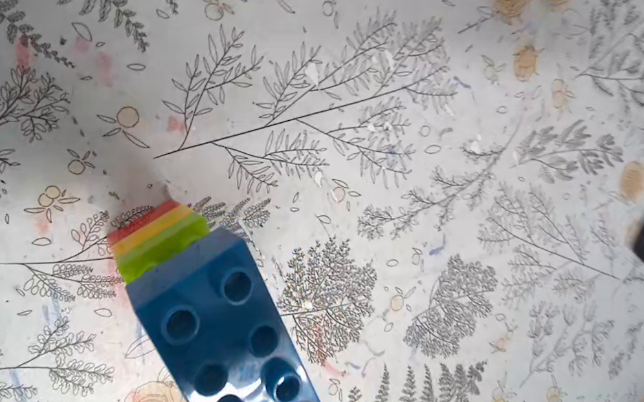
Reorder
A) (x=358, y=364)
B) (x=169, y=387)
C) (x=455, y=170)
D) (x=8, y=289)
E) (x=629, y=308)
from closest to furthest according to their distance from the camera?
(x=8, y=289), (x=169, y=387), (x=358, y=364), (x=455, y=170), (x=629, y=308)

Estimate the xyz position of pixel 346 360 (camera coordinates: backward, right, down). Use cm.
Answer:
(-24.1, 1.2, 8.2)

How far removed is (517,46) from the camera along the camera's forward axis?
281 mm

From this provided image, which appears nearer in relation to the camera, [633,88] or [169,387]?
[169,387]

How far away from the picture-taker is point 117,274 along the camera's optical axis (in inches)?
6.79

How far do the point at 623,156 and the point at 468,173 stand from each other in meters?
0.151

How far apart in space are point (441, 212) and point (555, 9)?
0.456 feet

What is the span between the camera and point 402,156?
0.245 meters

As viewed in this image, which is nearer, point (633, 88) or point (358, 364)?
point (358, 364)

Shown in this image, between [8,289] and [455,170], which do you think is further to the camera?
[455,170]

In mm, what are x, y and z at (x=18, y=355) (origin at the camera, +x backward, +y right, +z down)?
(-155, -120, 57)

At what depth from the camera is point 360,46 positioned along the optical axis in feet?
0.731

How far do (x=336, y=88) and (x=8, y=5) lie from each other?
14.1 cm

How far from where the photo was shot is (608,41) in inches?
12.79

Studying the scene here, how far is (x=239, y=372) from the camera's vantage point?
108 millimetres

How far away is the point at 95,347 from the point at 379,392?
0.160 metres

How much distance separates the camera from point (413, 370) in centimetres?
26.8

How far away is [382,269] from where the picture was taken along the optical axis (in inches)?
9.73

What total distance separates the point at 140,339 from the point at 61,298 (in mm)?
37

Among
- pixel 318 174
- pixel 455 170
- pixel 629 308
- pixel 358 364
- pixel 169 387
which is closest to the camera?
pixel 169 387

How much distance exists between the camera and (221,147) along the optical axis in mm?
191

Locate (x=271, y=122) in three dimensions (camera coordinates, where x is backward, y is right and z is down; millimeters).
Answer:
(-202, -24, -34)

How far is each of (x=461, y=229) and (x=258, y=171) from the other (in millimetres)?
135
